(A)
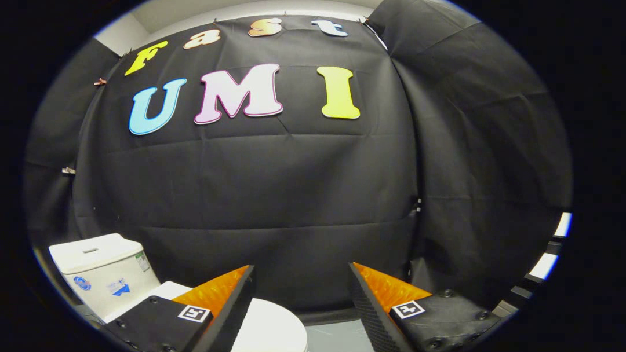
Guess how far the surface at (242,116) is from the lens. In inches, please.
26.5
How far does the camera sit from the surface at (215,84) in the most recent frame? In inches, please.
25.4
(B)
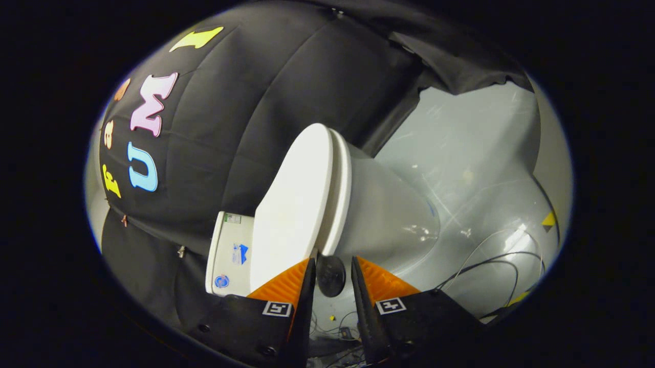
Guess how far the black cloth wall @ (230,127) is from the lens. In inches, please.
22.3
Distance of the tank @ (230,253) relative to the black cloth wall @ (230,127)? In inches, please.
22.6
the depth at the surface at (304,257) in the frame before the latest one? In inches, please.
27.1
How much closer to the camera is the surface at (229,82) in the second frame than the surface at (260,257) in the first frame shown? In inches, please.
9.1
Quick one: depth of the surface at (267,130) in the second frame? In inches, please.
25.4
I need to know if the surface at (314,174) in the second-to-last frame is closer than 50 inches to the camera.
yes
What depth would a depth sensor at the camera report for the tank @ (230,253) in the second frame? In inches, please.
16.7
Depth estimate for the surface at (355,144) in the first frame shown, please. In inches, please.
28.9
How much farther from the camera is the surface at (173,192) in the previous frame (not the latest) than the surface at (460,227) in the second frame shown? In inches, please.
7.6
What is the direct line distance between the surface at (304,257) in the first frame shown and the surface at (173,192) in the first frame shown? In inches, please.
25.0
